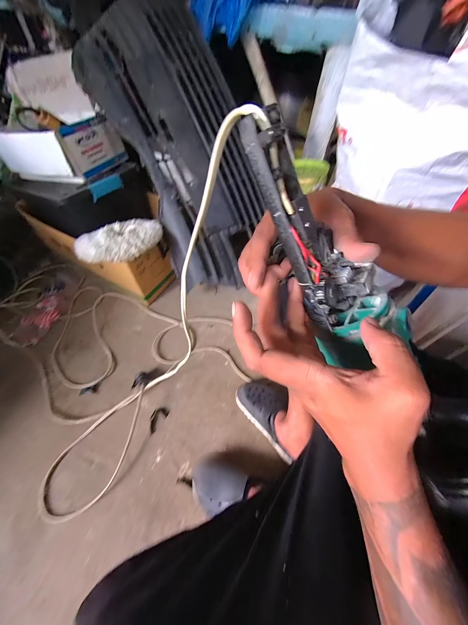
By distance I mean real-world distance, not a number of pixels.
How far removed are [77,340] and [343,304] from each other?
80.9 cm

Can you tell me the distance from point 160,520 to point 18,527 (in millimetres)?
313

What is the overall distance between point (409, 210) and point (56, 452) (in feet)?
2.880

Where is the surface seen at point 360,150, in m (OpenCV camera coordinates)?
(0.258, -0.328, 0.480)

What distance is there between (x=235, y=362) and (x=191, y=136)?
0.697 metres

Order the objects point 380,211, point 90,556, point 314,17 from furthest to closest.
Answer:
point 314,17, point 90,556, point 380,211

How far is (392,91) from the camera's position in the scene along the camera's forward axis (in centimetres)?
39.4

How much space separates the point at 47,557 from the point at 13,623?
0.289 ft

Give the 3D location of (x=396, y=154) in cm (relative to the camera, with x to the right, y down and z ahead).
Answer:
(30.5, -29.5, 44.3)

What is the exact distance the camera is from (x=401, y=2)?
37.4 cm

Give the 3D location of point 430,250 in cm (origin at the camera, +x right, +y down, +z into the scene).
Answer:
(24.0, -7.6, 28.9)

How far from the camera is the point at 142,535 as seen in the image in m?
0.514

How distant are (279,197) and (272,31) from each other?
876 millimetres

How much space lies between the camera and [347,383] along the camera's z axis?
158 mm

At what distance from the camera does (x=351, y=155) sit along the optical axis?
1.641ft

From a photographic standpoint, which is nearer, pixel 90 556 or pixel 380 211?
pixel 380 211

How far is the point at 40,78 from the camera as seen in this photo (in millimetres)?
795

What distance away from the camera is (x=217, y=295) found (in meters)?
0.874

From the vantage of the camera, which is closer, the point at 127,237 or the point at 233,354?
the point at 127,237

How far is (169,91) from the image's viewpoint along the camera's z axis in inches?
26.59

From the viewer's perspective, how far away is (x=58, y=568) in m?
0.483

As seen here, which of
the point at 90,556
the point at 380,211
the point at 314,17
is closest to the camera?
the point at 380,211

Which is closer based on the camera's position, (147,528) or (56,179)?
(147,528)
